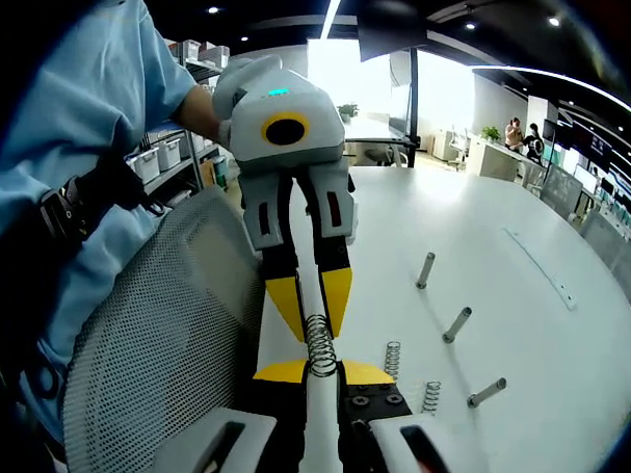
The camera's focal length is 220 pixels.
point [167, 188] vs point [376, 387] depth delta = 72.3 inches
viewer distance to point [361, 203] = 20.6 inches
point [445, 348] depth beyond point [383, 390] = 5.4 inches
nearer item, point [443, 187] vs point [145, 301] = point [145, 301]
